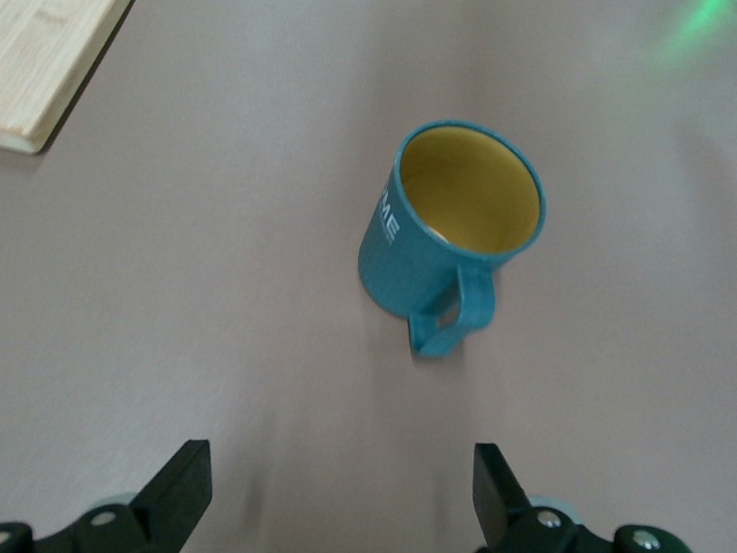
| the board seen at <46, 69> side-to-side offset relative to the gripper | left 188 millimeters |
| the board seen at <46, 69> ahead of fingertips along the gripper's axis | 121 millimeters |
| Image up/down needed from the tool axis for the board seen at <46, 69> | up |
